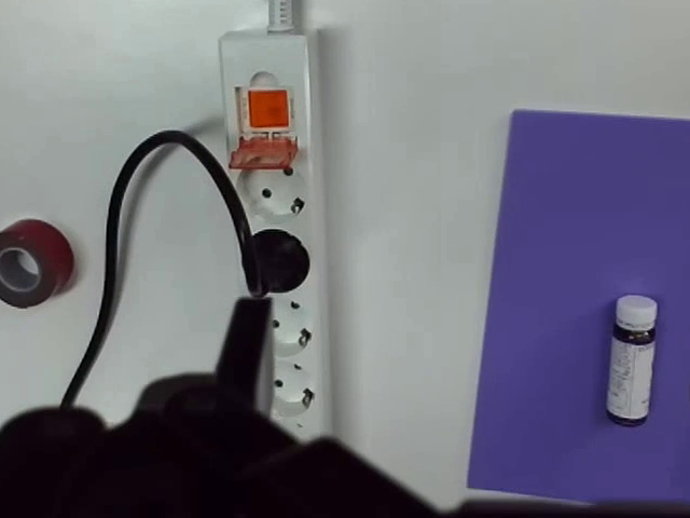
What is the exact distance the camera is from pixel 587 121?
17.37 inches

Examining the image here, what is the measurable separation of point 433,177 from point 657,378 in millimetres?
187

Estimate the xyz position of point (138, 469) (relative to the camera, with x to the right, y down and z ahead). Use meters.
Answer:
(-0.029, 0.029, 0.111)

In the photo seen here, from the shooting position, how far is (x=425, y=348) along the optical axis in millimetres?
505

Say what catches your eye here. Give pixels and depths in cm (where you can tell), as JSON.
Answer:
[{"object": "orange switch", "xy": [268, 109], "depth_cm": 42.4}, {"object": "black cable", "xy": [111, 248]}, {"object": "black plug", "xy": [281, 259], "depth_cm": 44.6}, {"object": "purple mat", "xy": [671, 205], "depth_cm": 45.2}, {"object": "lone vial", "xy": [631, 360], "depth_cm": 46.5}]

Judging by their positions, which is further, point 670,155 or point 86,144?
point 86,144

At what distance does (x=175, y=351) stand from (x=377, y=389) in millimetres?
137

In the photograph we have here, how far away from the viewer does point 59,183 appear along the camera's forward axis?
19.47 inches

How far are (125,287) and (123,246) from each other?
29 millimetres

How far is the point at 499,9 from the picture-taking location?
1.399 feet

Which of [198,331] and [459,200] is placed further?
[198,331]

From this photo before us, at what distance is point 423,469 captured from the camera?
1.762 feet

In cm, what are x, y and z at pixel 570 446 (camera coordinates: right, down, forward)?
(14.6, 12.1, 51.5)

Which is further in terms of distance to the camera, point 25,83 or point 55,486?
point 25,83

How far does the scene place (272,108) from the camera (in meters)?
0.424

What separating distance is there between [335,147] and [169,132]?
9.7 centimetres

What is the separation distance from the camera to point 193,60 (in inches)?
17.93

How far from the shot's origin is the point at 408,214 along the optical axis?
1.556ft
